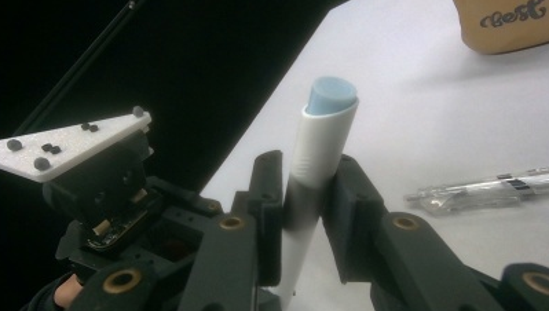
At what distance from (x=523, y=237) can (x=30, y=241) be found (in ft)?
4.25

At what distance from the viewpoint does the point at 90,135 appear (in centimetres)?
15.6

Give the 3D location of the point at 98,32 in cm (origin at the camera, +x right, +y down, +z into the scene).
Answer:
(-61.6, -43.1, 104.0)

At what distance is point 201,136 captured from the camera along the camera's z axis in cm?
123.1

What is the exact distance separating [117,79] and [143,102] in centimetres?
11.7

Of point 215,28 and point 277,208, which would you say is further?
point 215,28

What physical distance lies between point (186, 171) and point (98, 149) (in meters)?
1.11

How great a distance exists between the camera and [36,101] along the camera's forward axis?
1.00m

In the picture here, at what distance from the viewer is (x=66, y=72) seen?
102.0 cm

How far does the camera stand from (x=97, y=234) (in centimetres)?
16.6

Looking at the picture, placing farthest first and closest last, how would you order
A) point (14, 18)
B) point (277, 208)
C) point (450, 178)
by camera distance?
point (14, 18) → point (450, 178) → point (277, 208)

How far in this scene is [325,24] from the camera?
1.794 ft

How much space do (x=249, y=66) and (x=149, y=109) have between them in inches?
17.48

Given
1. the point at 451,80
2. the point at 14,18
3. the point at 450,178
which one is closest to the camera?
the point at 450,178

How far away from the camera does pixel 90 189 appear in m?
0.16

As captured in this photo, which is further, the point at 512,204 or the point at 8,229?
the point at 8,229

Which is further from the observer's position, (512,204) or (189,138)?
(189,138)

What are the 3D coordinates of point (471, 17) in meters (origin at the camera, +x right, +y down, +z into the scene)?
(0.131, -0.092, 0.196)

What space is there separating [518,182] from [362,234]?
12.5cm

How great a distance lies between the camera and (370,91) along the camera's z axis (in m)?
0.31

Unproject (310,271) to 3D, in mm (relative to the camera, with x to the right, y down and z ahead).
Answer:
(27, 88, 227)

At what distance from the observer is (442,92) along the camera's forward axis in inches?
9.17

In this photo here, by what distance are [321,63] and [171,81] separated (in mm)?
860
